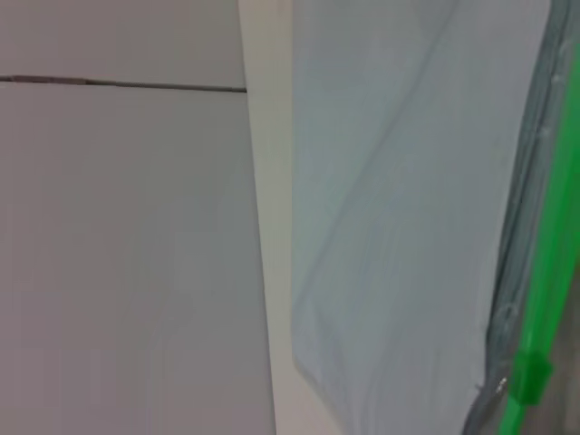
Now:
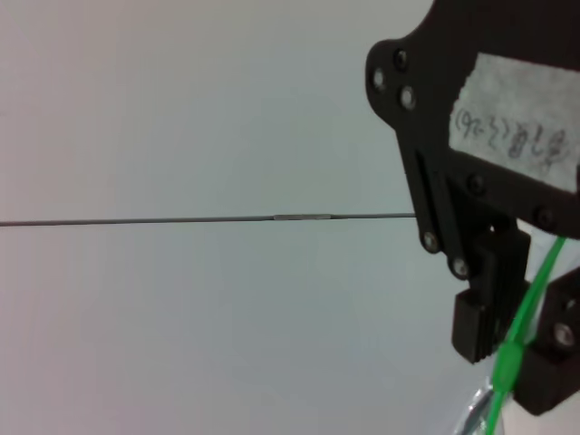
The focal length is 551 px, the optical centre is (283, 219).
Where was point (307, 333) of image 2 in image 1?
[58, 214]
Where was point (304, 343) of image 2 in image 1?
[53, 225]
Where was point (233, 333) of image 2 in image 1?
out of view
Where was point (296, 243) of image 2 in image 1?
[43, 110]
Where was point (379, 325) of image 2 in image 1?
[143, 205]
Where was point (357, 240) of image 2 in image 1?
[119, 111]
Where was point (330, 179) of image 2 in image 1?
[85, 36]
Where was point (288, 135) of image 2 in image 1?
out of view
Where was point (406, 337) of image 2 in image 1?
[173, 217]
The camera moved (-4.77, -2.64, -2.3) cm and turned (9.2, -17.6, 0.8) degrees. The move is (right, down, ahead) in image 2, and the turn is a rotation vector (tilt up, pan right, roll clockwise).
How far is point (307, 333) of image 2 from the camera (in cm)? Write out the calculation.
Match in image 1: (58, 214)
Lens distortion: small
Corrected for the turn = (58, 214) rotated by (-9.2, 17.6, -0.8) degrees = (238, 303)
Parallax in x = 238 - 307 = -69 px
Pixels from centre = 238 - 283 = -45 px
Depth = (focal length × move right - pixels from centre × move ahead) / parallax = (551 × (-4.77) - (-45) × (-2.3)) / (-69) = (-2628.27 - 103.5) / (-69) = -2731.77 / (-69) = 39.6 cm
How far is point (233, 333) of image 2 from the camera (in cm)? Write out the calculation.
Match in image 1: out of view, so can't triangulate
Depth by eye ≈ 40.3 cm
